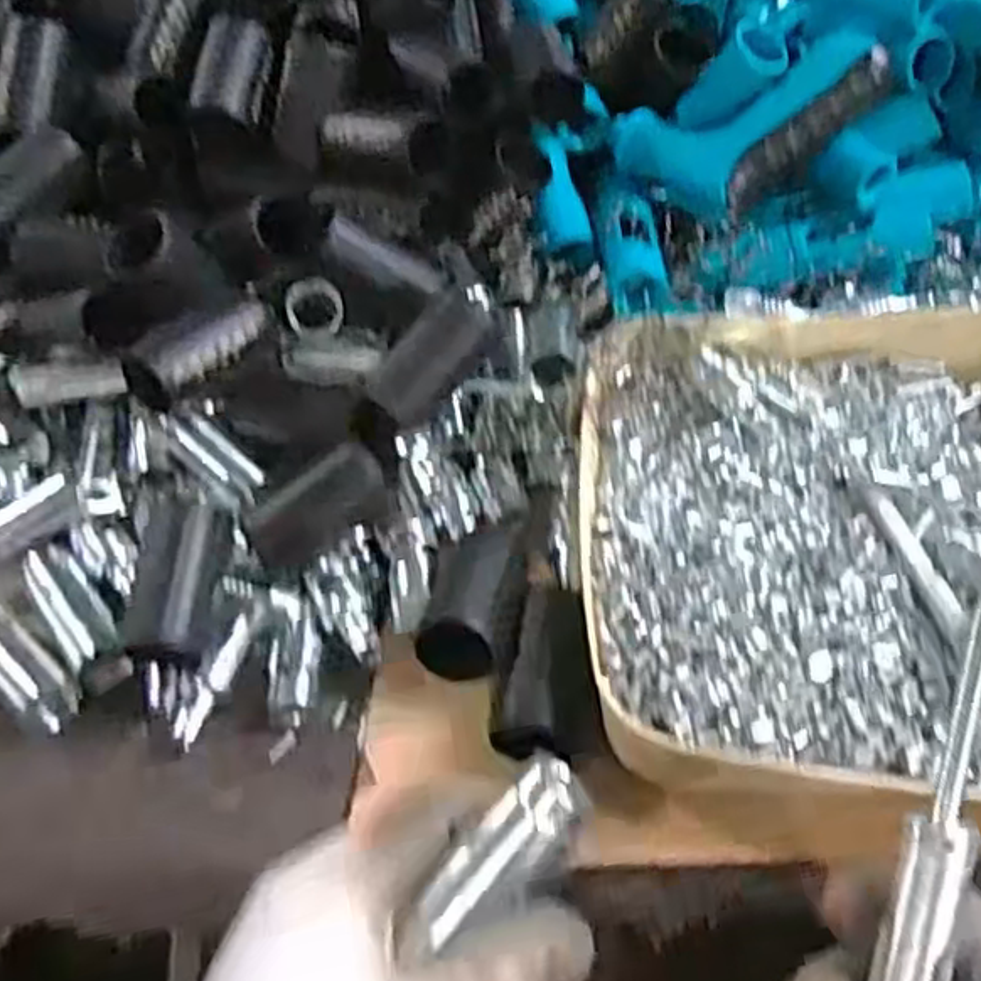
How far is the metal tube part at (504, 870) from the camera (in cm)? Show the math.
Opposite edges: (400, 960), (580, 784)
Real size ~ 6.7 cm
Size in the image = sqrt((580 - 400)**2 + (960 - 784)**2) = 252 px
Focal length ~ 1040 px
Distance from the camera = focal length * real size / size in the image = 1040 * 6.7 / 252 = 27.7 cm
